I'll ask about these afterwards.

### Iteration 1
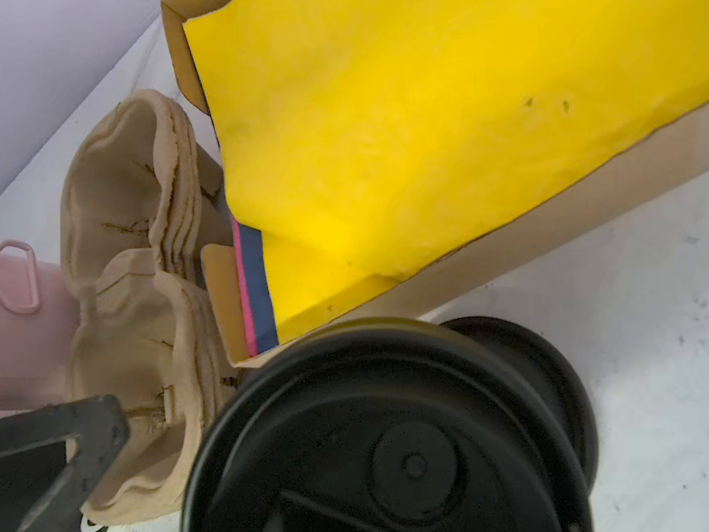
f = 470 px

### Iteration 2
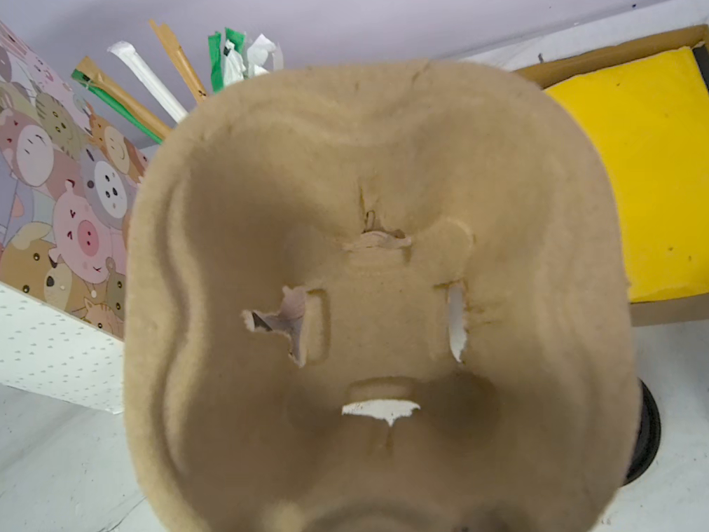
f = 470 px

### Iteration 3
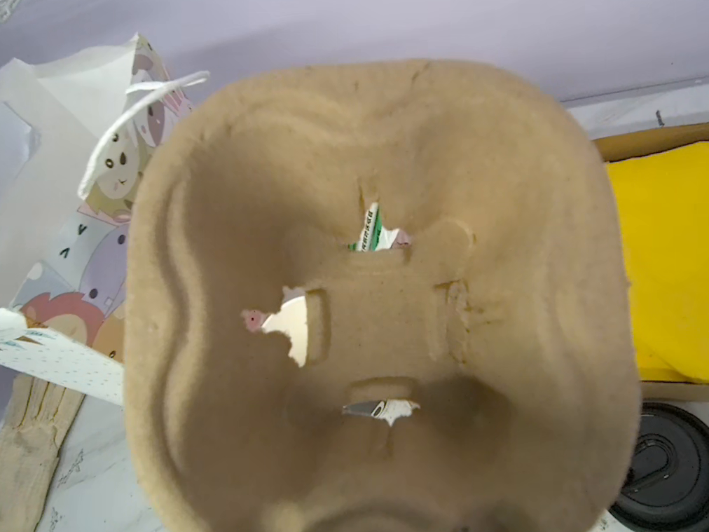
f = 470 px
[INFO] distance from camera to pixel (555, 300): 9.5 centimeters
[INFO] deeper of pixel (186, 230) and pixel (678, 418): pixel (678, 418)
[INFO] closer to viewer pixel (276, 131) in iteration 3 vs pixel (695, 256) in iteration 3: pixel (276, 131) in iteration 3
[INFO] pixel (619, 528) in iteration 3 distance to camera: 33.1 centimeters
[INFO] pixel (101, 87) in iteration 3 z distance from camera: 41.6 centimeters
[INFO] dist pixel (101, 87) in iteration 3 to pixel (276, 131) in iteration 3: 37.8 centimeters
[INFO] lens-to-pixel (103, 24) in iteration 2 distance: 54.1 centimeters
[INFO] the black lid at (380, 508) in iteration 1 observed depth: 8.6 centimeters
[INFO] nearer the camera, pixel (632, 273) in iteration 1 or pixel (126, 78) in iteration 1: pixel (632, 273) in iteration 1
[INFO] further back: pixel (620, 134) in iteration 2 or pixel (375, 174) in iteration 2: pixel (620, 134) in iteration 2
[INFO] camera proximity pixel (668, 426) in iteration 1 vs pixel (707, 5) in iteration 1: pixel (707, 5) in iteration 1
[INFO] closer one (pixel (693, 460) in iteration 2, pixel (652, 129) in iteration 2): pixel (693, 460) in iteration 2
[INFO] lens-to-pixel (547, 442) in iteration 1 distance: 9.0 centimeters
